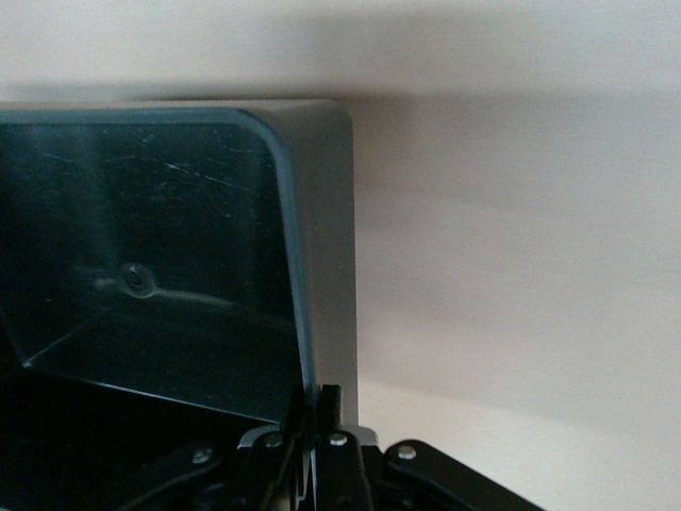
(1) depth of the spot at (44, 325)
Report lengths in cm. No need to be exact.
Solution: 31 cm.
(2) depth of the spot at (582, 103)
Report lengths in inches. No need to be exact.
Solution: 9 in.
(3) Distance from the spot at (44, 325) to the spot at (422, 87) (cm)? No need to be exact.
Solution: 32 cm.
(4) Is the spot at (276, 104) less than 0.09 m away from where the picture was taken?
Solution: No.
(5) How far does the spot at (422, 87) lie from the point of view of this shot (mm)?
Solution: 248 mm.
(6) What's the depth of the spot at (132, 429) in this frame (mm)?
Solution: 279 mm.
